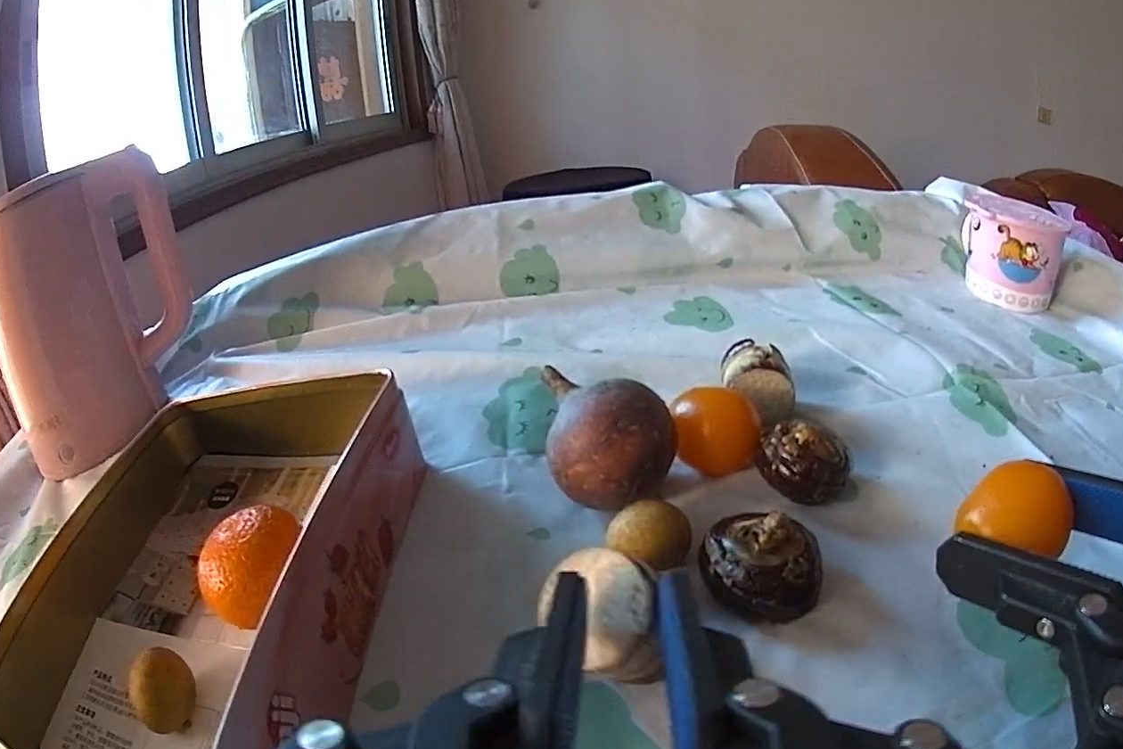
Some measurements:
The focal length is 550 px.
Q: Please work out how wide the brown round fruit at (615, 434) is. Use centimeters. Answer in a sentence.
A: The brown round fruit at (615, 434) is roughly 4.5 centimeters across.
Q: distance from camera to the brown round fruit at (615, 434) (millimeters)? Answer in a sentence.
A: The brown round fruit at (615, 434) lies at roughly 180 millimeters from the camera.
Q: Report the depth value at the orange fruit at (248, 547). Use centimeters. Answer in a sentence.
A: The camera sees the orange fruit at (248, 547) at a depth of 14.6 centimeters.
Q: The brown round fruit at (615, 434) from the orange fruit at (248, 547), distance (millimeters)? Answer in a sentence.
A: Taking depth into account, the brown round fruit at (615, 434) and the orange fruit at (248, 547) are 130 millimeters apart.
